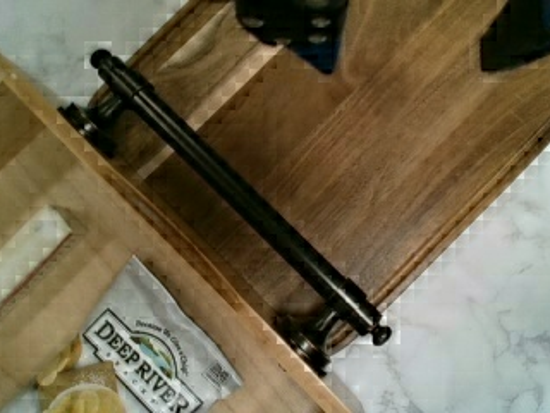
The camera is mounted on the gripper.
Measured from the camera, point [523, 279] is 43.9 cm away.
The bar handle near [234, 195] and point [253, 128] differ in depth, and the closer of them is the bar handle near [234, 195].
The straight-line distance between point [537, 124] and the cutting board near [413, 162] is 11.0 cm.
